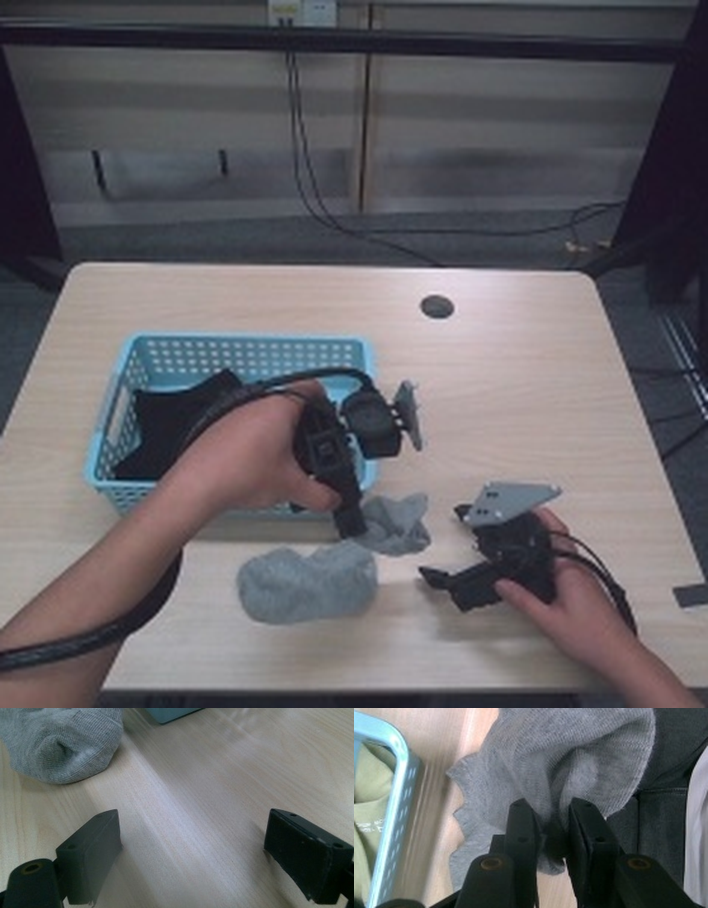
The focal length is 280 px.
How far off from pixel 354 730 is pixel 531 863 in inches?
4.79

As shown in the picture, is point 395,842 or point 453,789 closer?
point 395,842

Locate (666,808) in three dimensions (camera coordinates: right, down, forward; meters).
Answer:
(0.183, 0.001, 0.375)

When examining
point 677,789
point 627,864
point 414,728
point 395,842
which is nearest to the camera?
point 627,864

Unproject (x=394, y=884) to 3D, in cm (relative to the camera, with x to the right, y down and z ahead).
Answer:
(-11.8, 6.6, 23.5)

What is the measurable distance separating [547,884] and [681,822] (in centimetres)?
21.4

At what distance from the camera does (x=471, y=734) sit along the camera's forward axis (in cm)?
22.9

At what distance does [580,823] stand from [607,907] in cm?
2.6

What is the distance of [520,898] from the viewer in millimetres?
76

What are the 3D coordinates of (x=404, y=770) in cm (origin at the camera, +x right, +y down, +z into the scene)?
(-6.9, -2.0, 14.6)

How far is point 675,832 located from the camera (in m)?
0.367

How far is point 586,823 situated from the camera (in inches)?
3.38

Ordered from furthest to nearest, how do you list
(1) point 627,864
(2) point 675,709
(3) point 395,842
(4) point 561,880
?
(2) point 675,709 > (4) point 561,880 > (3) point 395,842 > (1) point 627,864

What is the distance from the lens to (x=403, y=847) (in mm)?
232

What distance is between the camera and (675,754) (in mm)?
368

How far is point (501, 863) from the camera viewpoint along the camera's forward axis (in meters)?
0.070

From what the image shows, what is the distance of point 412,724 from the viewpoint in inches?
8.57

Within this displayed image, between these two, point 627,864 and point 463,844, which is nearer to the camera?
point 627,864

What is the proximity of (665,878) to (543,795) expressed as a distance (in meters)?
0.048

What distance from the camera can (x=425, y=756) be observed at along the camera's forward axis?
22.4 centimetres

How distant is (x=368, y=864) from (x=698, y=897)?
1.249 ft

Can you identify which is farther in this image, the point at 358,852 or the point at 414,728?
the point at 414,728

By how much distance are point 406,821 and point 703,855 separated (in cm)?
34.9
